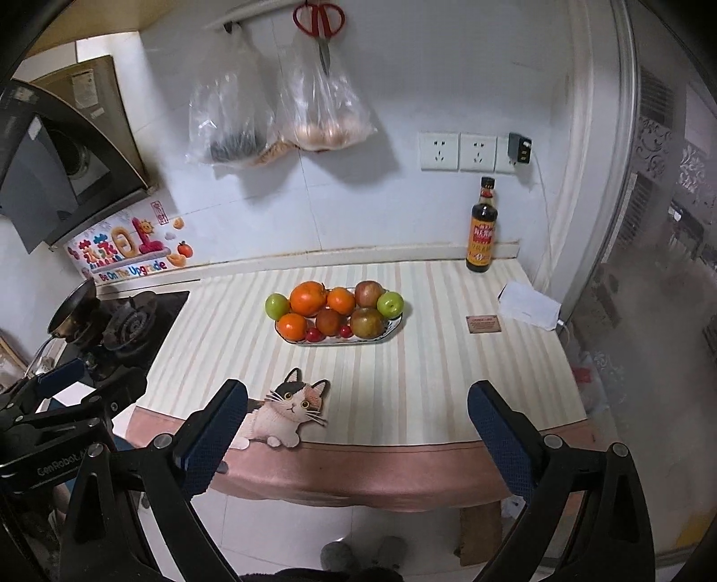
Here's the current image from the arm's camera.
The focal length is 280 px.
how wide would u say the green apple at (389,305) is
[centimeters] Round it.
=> 5 cm
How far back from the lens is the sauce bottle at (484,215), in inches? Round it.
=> 22 in
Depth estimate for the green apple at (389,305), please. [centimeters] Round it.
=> 53 cm
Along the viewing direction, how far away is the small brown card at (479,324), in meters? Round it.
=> 0.55 m
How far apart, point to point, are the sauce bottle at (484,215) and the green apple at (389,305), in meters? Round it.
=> 0.30 m
